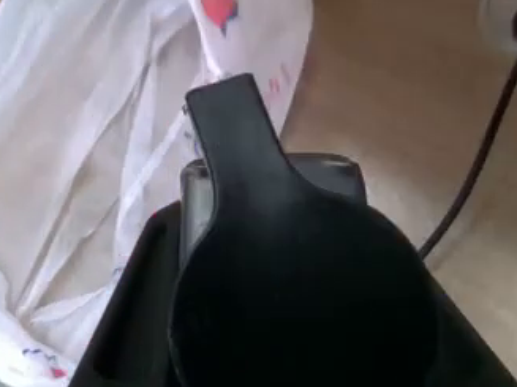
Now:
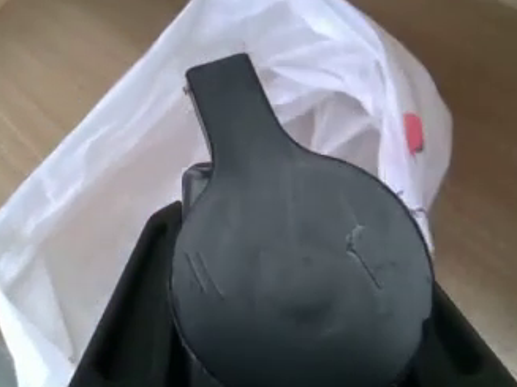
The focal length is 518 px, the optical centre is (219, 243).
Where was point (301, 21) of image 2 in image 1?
out of view
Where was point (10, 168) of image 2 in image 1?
out of view
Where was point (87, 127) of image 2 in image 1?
out of view
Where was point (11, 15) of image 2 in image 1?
out of view
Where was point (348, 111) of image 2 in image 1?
hidden
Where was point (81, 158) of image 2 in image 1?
out of view
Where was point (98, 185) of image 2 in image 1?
out of view
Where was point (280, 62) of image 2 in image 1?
out of view
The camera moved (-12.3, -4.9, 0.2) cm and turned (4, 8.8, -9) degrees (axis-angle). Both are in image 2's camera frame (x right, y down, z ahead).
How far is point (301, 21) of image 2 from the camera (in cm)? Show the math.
In image 1: out of view, so can't triangulate
Estimated depth ~ 32.4 cm
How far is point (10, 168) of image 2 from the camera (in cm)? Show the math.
In image 1: out of view, so can't triangulate
Estimated depth ~ 46.7 cm
